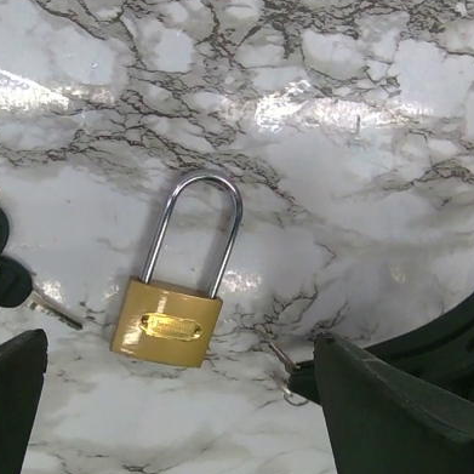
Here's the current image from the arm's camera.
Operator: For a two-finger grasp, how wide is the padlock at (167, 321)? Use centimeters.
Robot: 4.7 centimeters
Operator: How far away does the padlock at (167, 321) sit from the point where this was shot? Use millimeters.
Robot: 273 millimeters
